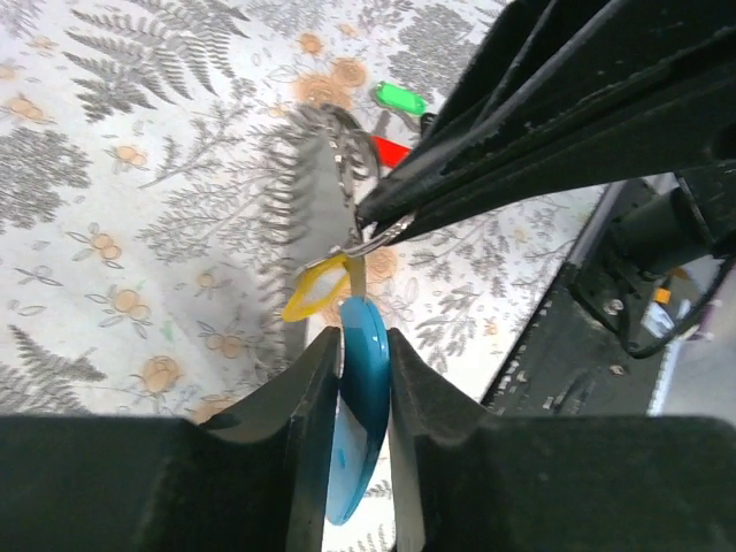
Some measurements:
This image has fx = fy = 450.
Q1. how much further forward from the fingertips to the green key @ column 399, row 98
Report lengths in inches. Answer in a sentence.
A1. Counting only the direction the gripper points, the green key @ column 399, row 98 is ahead of the jaw tips by 10.9 in.

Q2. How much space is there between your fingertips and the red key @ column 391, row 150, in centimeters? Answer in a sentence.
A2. Right now, the red key @ column 391, row 150 is 23.1 cm from the gripper tips.

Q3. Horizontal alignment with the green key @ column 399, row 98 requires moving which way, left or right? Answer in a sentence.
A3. Horizontally, the green key @ column 399, row 98 is offset from the gripper to the right.

